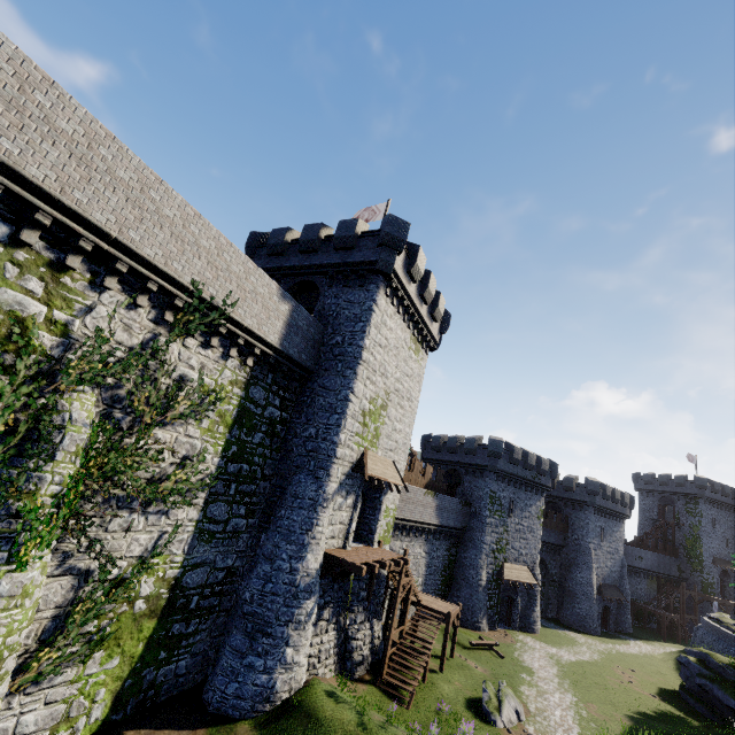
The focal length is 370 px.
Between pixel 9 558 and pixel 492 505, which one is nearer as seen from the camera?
pixel 9 558

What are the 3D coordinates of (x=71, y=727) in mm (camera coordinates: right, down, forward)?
(-8694, 10585, 10805)

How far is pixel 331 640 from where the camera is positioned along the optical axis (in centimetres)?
1791

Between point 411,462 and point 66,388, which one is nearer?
point 66,388

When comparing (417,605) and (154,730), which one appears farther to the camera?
(417,605)

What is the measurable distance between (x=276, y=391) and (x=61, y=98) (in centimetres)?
1189

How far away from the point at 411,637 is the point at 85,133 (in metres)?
26.8

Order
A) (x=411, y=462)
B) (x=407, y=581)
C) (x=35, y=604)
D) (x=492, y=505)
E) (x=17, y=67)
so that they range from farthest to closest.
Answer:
(x=492, y=505) → (x=411, y=462) → (x=407, y=581) → (x=35, y=604) → (x=17, y=67)

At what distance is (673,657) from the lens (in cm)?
3831

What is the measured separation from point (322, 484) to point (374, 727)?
896cm

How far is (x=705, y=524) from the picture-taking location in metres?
58.0

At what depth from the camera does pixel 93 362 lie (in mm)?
10211

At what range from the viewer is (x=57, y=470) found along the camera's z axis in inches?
373

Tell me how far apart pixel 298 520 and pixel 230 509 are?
2895mm

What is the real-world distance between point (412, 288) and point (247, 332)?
11.2m

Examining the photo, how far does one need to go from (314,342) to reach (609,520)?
50756mm

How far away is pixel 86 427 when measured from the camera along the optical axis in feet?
33.2

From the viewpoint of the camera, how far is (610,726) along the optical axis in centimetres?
2133

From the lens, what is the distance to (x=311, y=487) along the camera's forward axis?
16.6 metres

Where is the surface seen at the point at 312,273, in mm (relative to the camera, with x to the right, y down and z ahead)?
(-3217, -5520, 21672)

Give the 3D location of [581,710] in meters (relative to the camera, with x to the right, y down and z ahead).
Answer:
(13.13, 21.02, 22.53)

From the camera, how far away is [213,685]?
13.9m

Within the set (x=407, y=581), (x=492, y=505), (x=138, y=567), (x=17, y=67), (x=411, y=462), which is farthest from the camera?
(x=492, y=505)
